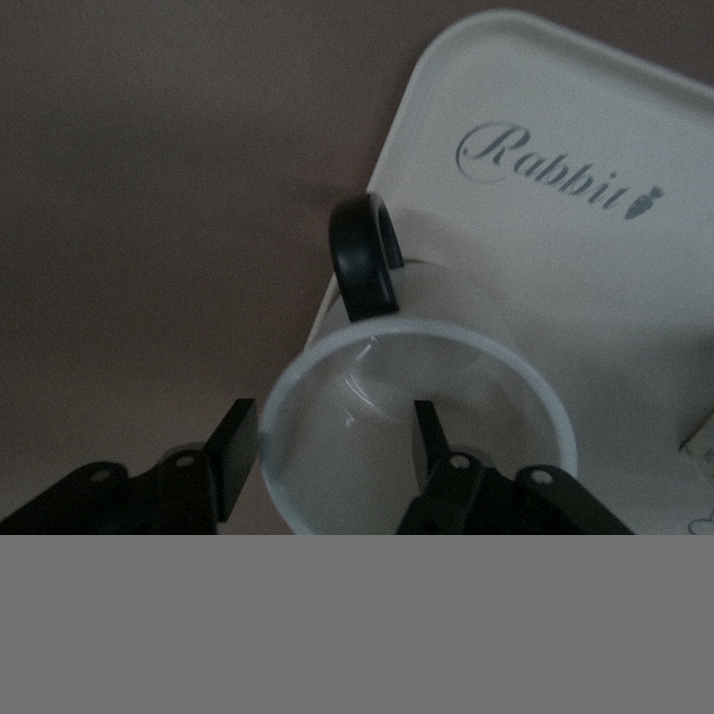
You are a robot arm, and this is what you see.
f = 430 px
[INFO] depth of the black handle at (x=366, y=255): 123 millimetres
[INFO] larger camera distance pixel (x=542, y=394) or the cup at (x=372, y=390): the cup at (x=372, y=390)
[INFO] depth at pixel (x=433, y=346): 205 millimetres
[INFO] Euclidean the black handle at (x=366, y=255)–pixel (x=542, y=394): 62 millimetres
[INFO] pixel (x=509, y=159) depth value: 182 millimetres
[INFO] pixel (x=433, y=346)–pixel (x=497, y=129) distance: 100 millimetres
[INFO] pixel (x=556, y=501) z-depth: 96 millimetres
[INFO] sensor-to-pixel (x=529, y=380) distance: 120 millimetres
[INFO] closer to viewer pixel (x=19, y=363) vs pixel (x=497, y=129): pixel (x=497, y=129)
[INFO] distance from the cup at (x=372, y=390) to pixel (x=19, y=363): 203 millimetres
